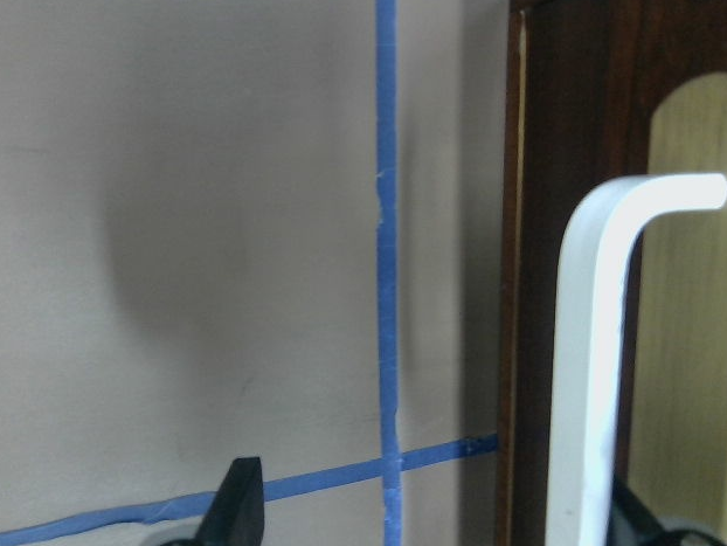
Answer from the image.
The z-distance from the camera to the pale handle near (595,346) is 12.9 cm.
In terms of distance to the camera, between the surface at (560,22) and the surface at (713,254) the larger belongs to the surface at (560,22).
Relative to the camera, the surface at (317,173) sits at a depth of 24.6 cm.
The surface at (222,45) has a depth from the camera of 22.6 cm.
